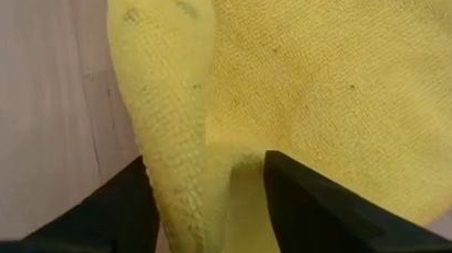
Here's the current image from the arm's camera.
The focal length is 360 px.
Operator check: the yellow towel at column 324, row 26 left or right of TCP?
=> right
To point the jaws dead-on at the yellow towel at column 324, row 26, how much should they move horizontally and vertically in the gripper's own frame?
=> Right: 51 mm; up: 33 mm.
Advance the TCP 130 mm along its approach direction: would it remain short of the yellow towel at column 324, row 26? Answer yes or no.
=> No.
